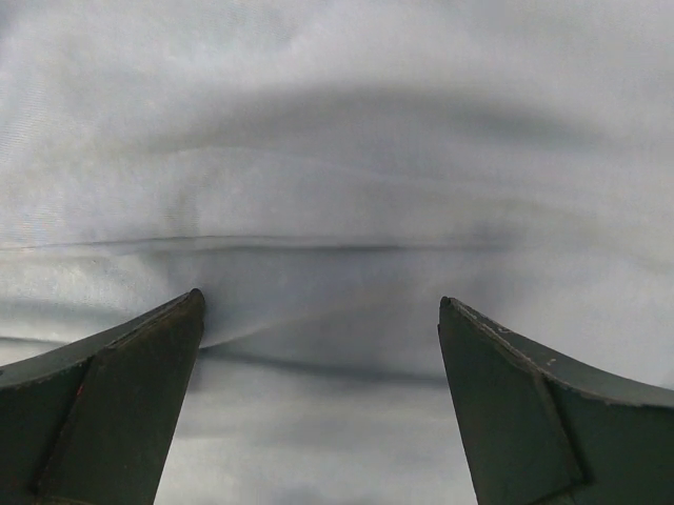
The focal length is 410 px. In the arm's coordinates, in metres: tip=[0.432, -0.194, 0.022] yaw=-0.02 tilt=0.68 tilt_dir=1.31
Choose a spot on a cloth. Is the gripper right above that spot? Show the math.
Cloth: at (331, 165)
Where the gripper would land: (316, 297)
Offset right in the picture: about 0.004 m
Offset up in the picture: about 0.049 m
Picture right, in the arm's axes = (cos(yaw), sin(yaw)) = (cos(-0.02), sin(-0.02)) = (1.000, -0.020)
Picture up, in the arm's axes = (-sin(yaw), cos(yaw)) = (0.020, 1.000)
Move = offset right * picture right + offset up * picture up = 0.004 * (1.000, -0.020) + 0.049 * (0.020, 1.000) = (0.005, 0.049) m
Target = tip + move = (0.432, -0.194) + (0.005, 0.049) = (0.437, -0.145) m
Length of the move = sqrt(0.005^2 + 0.049^2) = 0.049 m
Lined up (within 0.02 m)? 0.049 >= 0.02, so no
